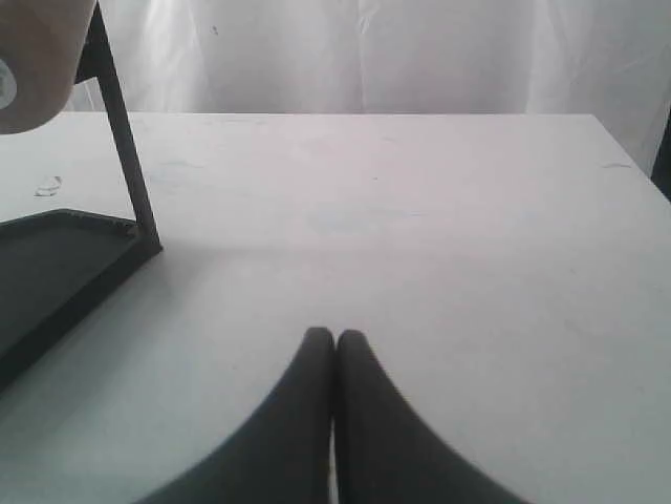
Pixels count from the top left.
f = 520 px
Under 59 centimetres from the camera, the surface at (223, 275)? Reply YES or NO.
YES.
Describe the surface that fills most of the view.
A plain white tabletop.
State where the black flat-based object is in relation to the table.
The black flat-based object is on the table, at the left side of the view.
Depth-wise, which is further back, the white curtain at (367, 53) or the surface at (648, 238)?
The white curtain at (367, 53).
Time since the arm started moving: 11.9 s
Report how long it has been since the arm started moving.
It has been 11.9 seconds since the arm started moving.
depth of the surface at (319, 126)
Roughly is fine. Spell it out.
Sixty-nine centimetres.
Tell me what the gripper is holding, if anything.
The gripper isn't holding anything.
